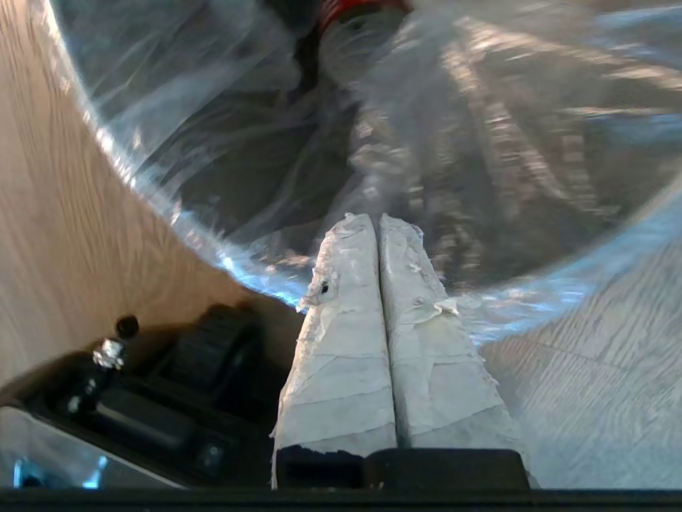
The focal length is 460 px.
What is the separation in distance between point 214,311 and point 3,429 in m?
0.237

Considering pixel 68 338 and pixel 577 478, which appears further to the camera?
pixel 68 338

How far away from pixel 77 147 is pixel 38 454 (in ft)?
1.218

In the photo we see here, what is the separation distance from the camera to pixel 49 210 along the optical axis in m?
0.666

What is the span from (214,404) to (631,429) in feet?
1.546

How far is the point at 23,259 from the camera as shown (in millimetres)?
738

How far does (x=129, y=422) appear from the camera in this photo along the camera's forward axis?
1.404ft

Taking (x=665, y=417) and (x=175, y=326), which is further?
(x=175, y=326)

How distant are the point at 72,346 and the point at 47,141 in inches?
15.38

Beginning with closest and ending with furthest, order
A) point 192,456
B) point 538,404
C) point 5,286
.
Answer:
1. point 192,456
2. point 538,404
3. point 5,286

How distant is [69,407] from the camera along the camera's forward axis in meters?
0.441

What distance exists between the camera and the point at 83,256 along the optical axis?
690mm

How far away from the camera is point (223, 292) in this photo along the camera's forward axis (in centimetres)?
63.3

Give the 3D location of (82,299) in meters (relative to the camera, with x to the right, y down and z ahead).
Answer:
(-0.424, 0.071, 0.742)

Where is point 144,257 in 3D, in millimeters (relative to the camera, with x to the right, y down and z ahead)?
(-280, 1, 650)

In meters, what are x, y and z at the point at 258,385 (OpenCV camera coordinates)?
(-0.107, 0.167, 0.592)

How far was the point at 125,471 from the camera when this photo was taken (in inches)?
15.93

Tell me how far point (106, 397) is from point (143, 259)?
0.252 m

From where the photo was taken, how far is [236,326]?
0.554 meters

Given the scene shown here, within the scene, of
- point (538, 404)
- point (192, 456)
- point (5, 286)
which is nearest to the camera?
point (192, 456)

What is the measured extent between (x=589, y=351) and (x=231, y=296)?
44.2 cm

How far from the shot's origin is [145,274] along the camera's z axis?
66.7 centimetres

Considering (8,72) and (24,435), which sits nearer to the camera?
(24,435)
